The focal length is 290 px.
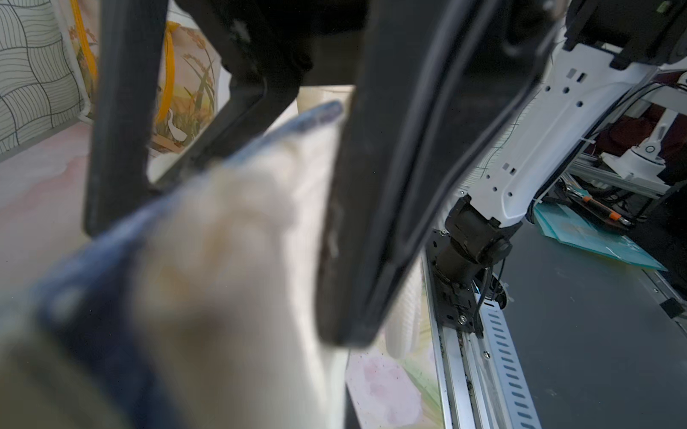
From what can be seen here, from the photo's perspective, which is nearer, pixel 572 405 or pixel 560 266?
pixel 572 405

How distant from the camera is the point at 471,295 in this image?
1.618ft

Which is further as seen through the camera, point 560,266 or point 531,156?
point 560,266

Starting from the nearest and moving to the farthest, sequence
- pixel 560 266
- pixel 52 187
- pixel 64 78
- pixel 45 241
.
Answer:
pixel 45 241
pixel 52 187
pixel 64 78
pixel 560 266

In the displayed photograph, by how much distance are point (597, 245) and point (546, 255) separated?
169mm

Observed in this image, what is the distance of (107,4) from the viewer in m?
0.056

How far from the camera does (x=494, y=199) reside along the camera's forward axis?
1.236ft

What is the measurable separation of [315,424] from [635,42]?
370 mm

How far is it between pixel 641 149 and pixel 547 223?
678 millimetres

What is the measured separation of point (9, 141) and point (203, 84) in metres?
0.353

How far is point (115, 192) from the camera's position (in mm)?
56

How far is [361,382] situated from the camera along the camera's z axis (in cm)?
35.3

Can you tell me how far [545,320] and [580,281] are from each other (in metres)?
0.174

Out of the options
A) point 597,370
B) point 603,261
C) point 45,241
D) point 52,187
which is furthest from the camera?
point 603,261

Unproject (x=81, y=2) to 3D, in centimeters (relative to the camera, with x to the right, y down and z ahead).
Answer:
(-38.3, -29.0, 38.5)

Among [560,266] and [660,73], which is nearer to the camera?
[660,73]

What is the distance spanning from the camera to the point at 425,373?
38.8cm

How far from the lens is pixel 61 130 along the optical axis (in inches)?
19.99

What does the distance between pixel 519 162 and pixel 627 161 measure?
43.07 inches

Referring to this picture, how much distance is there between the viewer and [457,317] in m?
0.458

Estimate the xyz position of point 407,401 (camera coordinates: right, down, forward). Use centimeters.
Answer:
(7.5, 21.0, 35.5)

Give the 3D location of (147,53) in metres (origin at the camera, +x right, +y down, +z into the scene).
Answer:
(-0.043, -0.033, 0.060)

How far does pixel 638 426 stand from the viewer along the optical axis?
426 millimetres
